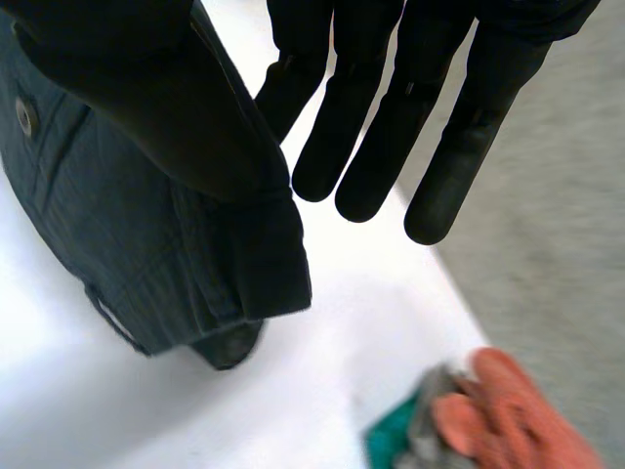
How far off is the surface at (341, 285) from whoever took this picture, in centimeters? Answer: approximately 51.7 centimeters
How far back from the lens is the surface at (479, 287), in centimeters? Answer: approximately 71.6 centimeters
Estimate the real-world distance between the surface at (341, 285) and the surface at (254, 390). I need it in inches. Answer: approximately 7.8 inches
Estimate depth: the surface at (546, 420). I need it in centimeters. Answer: approximately 32.5 centimeters
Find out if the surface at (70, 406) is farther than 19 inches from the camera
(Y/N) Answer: N
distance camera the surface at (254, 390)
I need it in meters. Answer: approximately 0.363 meters
